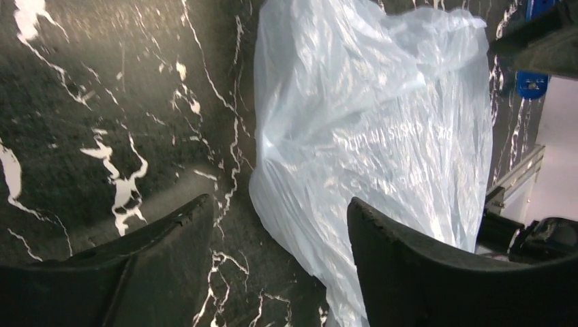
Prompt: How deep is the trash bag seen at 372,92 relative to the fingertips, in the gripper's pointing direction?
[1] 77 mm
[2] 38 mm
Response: 1

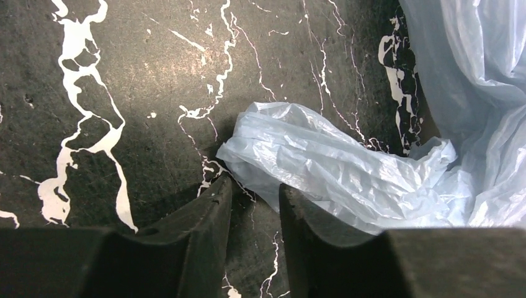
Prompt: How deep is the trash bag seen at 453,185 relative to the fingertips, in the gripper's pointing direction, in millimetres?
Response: 10 mm.

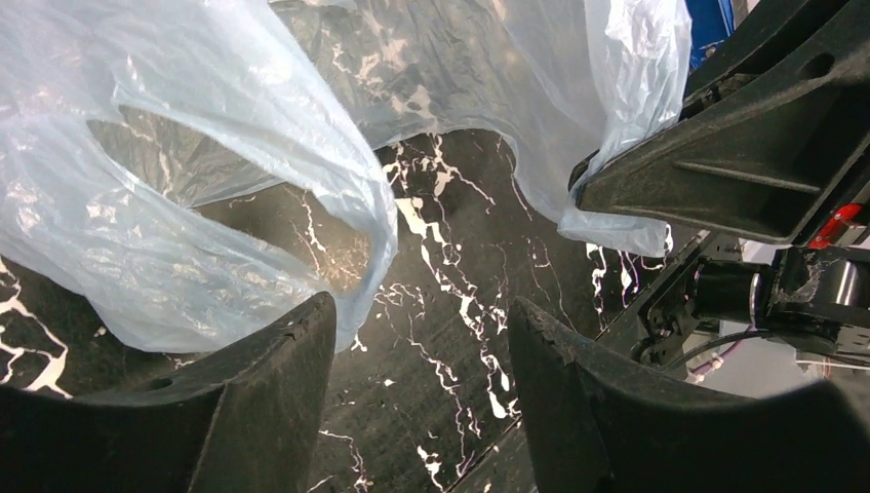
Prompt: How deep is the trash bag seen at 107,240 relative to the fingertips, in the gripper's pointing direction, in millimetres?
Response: 19 mm.

